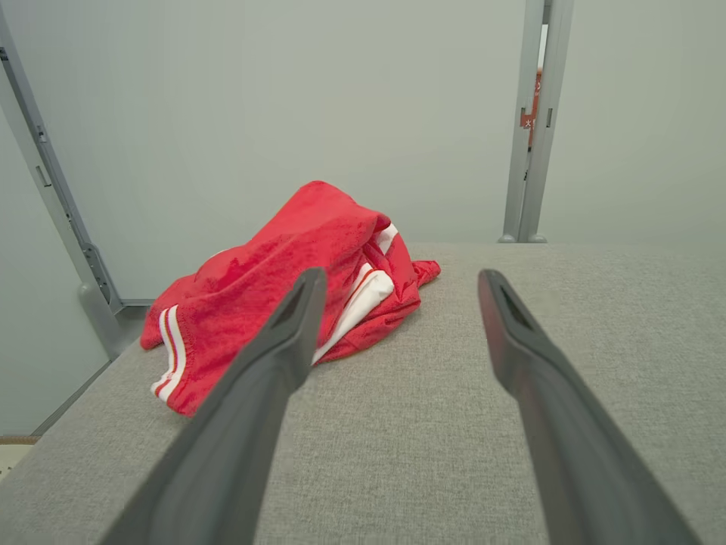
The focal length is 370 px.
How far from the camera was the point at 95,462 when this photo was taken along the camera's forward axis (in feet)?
0.812

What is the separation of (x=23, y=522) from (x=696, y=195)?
102.2 centimetres

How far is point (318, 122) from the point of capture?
710 millimetres

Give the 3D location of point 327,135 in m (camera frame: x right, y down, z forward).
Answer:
(-0.070, -0.268, 0.721)

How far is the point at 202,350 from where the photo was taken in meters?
0.266

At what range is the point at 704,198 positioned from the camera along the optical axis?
672 millimetres

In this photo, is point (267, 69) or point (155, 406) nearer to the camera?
point (155, 406)

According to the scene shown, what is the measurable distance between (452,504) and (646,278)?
0.317 m

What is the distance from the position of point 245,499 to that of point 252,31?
0.769 meters

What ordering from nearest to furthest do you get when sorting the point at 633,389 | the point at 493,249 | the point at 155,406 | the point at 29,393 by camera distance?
the point at 633,389
the point at 155,406
the point at 493,249
the point at 29,393

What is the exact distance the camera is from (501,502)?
0.195m

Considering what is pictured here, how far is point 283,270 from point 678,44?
76.5 centimetres

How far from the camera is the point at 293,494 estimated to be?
21.4 cm

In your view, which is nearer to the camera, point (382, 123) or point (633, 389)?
point (633, 389)

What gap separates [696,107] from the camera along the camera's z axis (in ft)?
1.968

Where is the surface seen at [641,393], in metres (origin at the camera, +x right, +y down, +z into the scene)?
(0.190, 0.083, 0.238)

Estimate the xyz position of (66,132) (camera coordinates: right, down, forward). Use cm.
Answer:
(-61.1, -29.0, 77.4)

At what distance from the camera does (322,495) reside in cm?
21.2

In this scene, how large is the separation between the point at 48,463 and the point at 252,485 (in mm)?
288

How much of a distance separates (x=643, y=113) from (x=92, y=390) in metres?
0.890

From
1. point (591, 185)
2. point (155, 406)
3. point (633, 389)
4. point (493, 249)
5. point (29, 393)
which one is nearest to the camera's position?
point (633, 389)

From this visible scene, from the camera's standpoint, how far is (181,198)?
82.1 cm

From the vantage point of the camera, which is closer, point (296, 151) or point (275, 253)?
point (275, 253)
